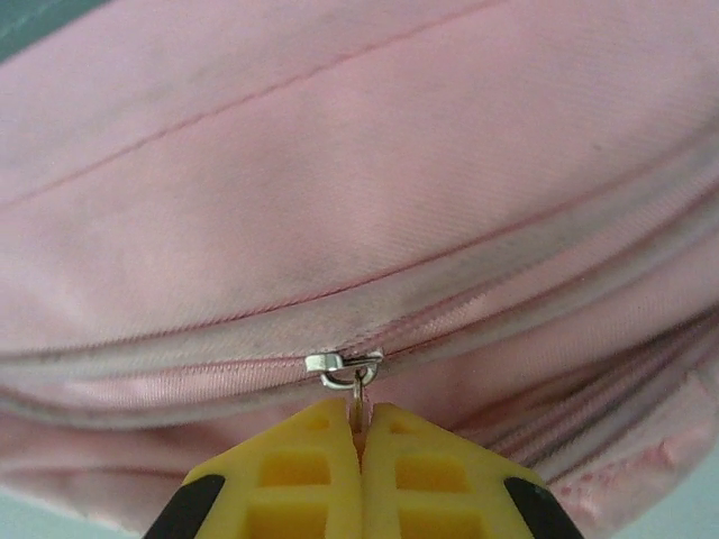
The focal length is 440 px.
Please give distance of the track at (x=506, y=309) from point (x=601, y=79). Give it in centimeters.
5.5 centimetres

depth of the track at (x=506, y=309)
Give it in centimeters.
10.4 centimetres

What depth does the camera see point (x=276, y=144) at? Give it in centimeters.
10.3 centimetres

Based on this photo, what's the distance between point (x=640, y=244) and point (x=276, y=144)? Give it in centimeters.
8.6 centimetres

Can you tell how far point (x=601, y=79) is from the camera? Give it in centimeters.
9.5 centimetres

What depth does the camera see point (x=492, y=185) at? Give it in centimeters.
9.7 centimetres

